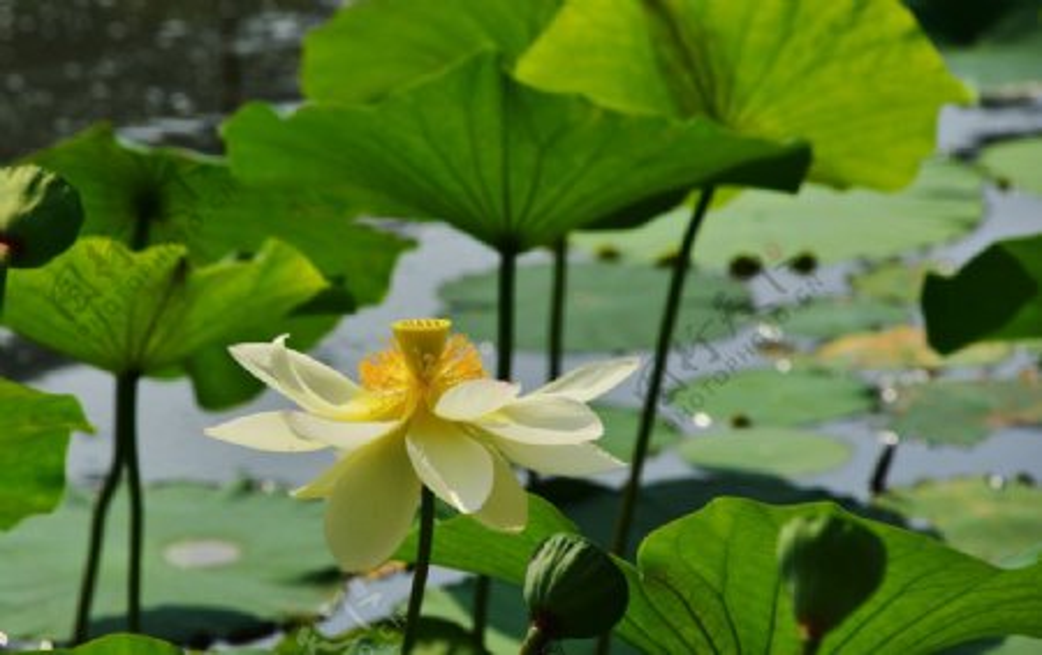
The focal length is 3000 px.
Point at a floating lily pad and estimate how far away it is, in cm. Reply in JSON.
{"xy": [818, 221], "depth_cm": 343.0}
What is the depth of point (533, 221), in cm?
202.5
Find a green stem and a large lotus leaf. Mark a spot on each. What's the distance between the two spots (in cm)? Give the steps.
Green stem: at (658, 378), depth ≈ 213.6 cm
Large lotus leaf: at (499, 156), depth ≈ 196.9 cm
Gap in the image plane ≈ 18.6 cm
Depth gap = 213.6 - 196.9 = 16.7 cm
Straight-line distance = √(gap in the image plane² + depth gap²) = √(18.6² + 16.7²) = 25.0 cm
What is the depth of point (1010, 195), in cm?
357.9
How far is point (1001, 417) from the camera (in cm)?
272.9
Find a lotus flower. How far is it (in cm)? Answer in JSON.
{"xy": [420, 431], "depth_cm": 128.2}
